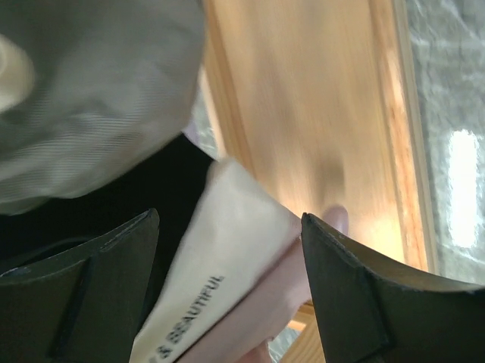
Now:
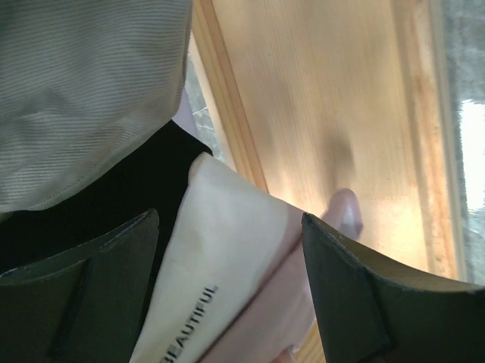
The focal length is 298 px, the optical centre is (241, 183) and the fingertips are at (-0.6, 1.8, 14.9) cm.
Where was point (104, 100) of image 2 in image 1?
[135, 107]
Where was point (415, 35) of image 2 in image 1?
[389, 73]
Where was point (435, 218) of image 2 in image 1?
[409, 230]
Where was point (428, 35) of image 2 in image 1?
[399, 73]
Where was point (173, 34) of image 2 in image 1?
[188, 60]
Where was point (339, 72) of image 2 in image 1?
[329, 103]
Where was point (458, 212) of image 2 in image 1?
[431, 227]
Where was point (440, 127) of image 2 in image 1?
[411, 149]
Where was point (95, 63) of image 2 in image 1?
[130, 79]
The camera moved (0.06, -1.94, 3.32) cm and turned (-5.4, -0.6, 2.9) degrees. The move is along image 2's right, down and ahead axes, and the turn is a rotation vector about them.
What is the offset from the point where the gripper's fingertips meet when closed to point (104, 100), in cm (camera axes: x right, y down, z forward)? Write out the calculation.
Match in image 1: (135, 107)
Lens distortion: small
Without the rotation = (135, 107) rotated by (5.4, 0.6, -2.9) degrees = (131, 82)
Shift in x = 131 - 104 = 27 px
Pixels from centre = 131 - 241 = -110 px
Depth = (focal length · move right - pixels from centre · move ahead) / shift = (298 · 0.06 - (-110) · 3.32) / 27 = (17.88 - (-365.2)) / 27 = 383.08 / 27 = 14.2 cm
Right of the camera = (x - centre x) · depth / focal length = (104 - 241) · 14.2 / 298 = -6.5 cm
Down from the camera = (y - centre y) · depth / focal length = (100 - 183) · 14.2 / 298 = -4.0 cm
Offset = (right, down, depth) - fingertips = (-6.5, -4.0, 14.2) - (-0.6, 1.8, 14.9) = (-5.9, -5.8, -0.7) cm
Between the fingers? no
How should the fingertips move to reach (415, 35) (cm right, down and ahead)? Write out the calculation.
Match in image 1: (389, 73)
Lens distortion: small
Without the rotation = (389, 73) rotated by (5.4, 0.6, -2.9) degrees = (392, 31)
Shift in x = 392 - 415 = -23 px
Pixels from centre = 392 - 241 = 151 px
Depth = (focal length · move right - pixels from centre · move ahead) / shift = (298 · 0.06 - 151 · 3.32) / (-23) = (17.88 - 501.32) / (-23) = -483.44 / (-23) = 21.0 cm
Right of the camera ≈ 12.5 cm
Down from the camera ≈ -10.6 cm
Offset = (right, down, depth) - fingertips = (12.5, -10.6, 21.0) - (-0.6, 1.8, 14.9) = (13.1, -12.4, 6.1) cm
Between the fingers? no
